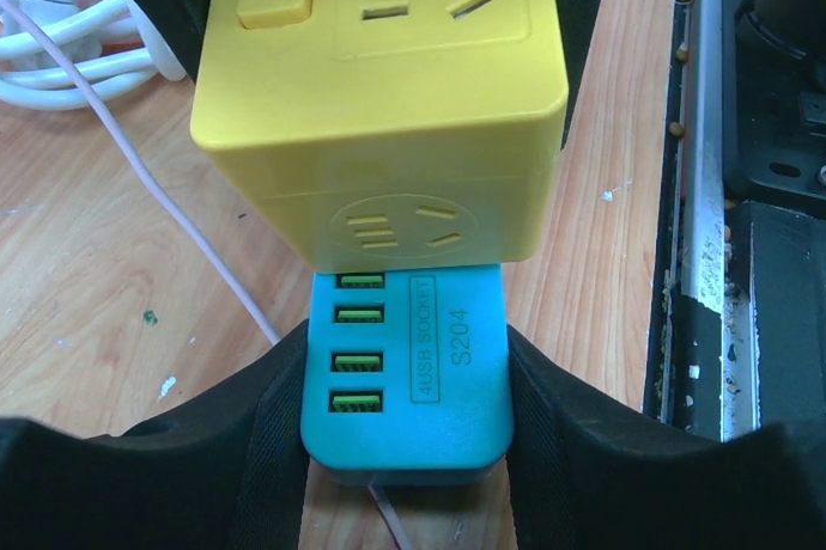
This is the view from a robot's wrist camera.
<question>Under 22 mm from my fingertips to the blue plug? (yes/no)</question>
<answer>No</answer>
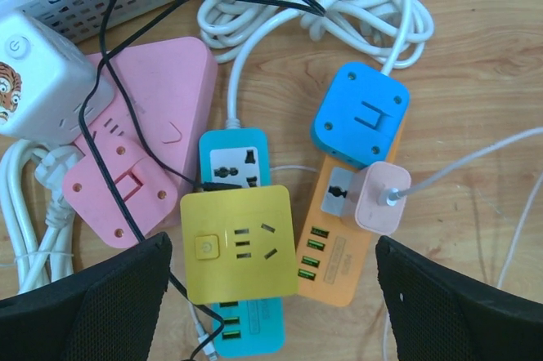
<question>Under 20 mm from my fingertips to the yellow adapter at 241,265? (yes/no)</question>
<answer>No</answer>
